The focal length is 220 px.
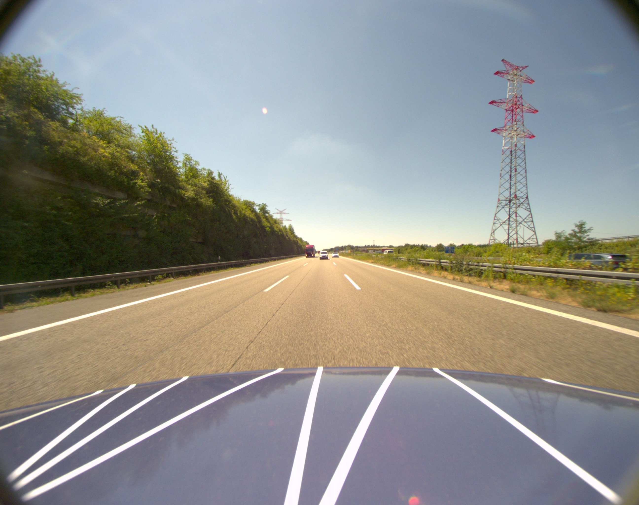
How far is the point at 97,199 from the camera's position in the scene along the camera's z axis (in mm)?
12668

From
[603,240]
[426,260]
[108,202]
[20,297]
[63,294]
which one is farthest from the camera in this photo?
[603,240]

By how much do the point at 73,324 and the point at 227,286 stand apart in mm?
6109

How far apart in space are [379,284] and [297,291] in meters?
4.03

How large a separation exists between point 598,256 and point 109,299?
1954 inches

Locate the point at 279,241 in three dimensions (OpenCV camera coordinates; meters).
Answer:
(-12.26, -4.11, 66.46)

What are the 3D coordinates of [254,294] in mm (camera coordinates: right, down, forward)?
(-2705, 1604, 9114)

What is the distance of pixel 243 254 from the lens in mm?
36242

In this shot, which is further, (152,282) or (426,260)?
(426,260)

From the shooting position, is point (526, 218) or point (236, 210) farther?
point (526, 218)

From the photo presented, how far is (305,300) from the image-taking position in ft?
25.4

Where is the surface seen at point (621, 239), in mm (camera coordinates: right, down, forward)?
(41598, -2212, 31017)

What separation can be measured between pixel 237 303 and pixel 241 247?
2762 centimetres

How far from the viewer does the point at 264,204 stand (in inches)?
2343

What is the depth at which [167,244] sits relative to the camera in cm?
1722

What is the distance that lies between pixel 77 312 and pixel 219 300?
398 cm

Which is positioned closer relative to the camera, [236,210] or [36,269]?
[36,269]

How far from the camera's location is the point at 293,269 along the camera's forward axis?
21285 mm

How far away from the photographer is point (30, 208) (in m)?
9.79

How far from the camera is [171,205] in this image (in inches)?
801

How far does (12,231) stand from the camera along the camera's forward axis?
8.86 m

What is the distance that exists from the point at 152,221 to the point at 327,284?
14177mm

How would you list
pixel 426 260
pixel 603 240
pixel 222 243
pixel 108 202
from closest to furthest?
pixel 108 202 → pixel 426 260 → pixel 222 243 → pixel 603 240
